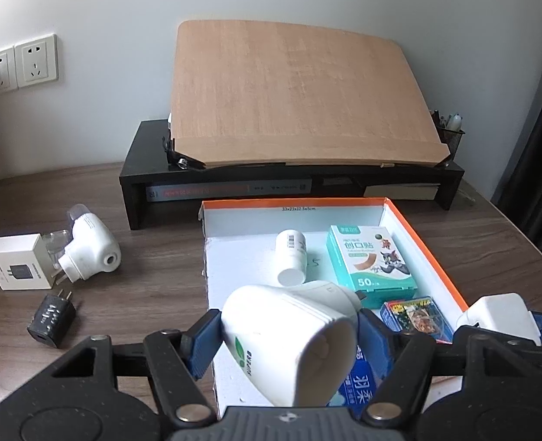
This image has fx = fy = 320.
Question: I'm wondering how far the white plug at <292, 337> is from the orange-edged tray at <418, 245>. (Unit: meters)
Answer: 0.265 m

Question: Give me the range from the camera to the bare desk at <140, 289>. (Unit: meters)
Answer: 0.300 m

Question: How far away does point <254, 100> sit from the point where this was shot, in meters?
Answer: 0.391 m

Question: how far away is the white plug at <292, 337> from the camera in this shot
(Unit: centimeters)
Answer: 10.4 cm

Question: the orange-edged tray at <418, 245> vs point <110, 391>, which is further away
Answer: The orange-edged tray at <418, 245>

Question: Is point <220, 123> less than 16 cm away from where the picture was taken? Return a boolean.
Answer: False

